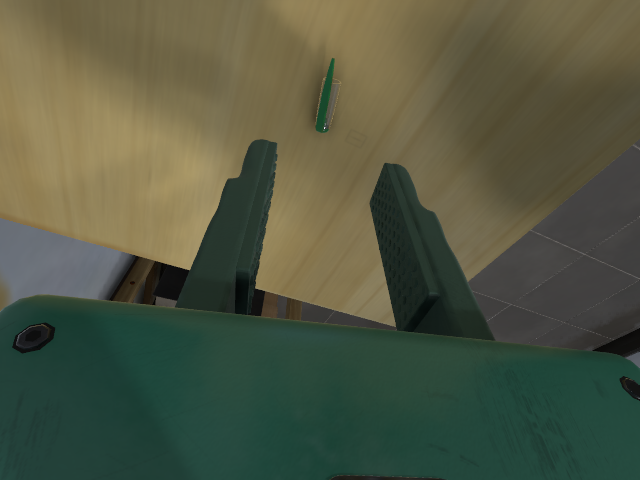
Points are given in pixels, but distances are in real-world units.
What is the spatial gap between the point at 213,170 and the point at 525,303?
180.9 cm

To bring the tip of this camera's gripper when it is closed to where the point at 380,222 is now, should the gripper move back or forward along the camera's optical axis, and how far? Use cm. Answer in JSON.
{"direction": "back", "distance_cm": 1.8}

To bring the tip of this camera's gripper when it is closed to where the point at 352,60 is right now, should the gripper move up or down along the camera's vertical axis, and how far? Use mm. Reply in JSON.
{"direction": "up", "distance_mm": 69}

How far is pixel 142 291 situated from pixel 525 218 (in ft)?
3.740

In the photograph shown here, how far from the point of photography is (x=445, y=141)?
0.211m

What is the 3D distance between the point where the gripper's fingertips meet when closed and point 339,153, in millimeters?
80

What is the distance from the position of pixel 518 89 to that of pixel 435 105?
0.050 meters

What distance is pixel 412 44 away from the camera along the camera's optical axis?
172mm

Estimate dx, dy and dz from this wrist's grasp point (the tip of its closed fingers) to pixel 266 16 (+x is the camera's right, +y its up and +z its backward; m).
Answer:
(-0.032, 0.085, -0.022)

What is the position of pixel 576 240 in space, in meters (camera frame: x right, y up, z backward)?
(1.079, -0.002, -1.281)

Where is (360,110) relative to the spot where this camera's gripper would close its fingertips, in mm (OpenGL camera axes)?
(23, 48, -55)

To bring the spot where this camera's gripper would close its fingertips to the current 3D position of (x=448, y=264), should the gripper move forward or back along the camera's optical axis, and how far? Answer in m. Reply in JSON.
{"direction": "back", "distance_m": 0.055}

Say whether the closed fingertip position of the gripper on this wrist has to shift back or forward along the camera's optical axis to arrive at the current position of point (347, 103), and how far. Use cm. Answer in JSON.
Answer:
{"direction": "forward", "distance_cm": 5.2}

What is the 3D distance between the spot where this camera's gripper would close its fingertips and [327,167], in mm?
84

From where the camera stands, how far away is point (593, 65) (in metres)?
0.179

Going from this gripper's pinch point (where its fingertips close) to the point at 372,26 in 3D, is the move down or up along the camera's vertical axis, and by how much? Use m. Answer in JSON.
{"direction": "up", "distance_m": 0.081}

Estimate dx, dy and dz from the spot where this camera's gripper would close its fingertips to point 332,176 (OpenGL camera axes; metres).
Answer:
(0.006, 0.012, -0.088)

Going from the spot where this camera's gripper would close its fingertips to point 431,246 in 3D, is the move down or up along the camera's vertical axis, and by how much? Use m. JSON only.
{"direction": "down", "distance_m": 0.038}

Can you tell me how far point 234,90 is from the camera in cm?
18.9

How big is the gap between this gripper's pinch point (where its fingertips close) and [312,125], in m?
0.074
